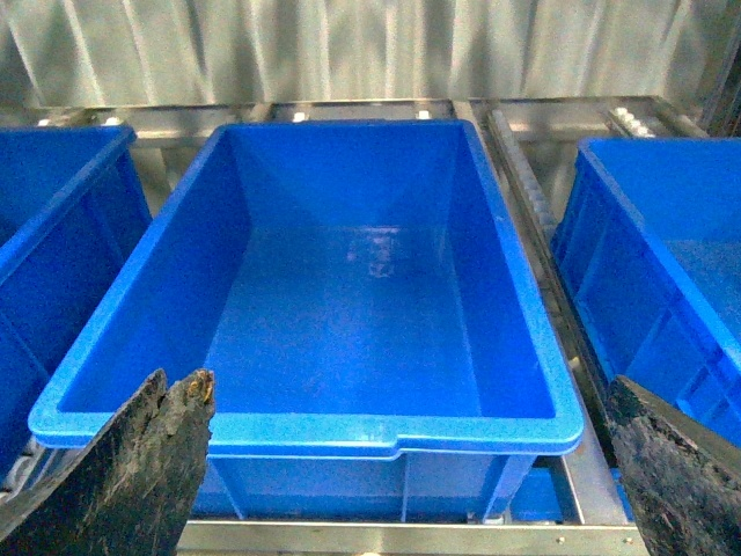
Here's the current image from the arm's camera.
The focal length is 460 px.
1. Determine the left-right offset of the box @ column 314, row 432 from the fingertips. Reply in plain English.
I need to move sideways to line up with the box @ column 314, row 432, and the move is 43 millimeters left.
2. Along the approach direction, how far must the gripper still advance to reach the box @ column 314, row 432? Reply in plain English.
Ignoring sideways offset, the box @ column 314, row 432 is ahead of the fingertips along the gripper's pointing direction by 120 millimeters.
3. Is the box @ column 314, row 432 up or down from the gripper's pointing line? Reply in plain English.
For pointing at the box @ column 314, row 432, the required vertical shift in gripper coordinates is down.
